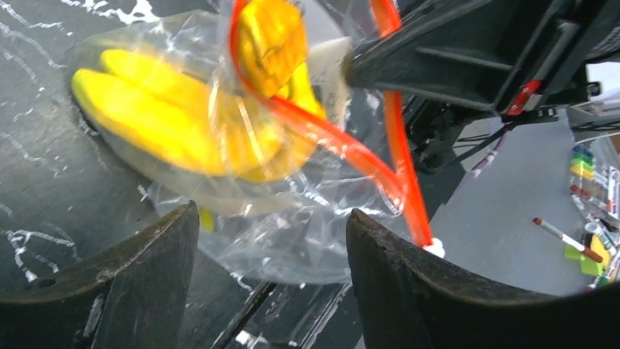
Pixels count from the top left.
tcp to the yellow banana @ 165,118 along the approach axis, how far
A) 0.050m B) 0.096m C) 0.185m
B)
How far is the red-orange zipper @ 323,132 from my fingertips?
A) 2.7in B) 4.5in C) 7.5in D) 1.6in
A)
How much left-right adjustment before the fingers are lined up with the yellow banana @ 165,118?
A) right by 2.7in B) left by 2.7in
B)
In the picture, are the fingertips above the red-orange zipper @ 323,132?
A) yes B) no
B)
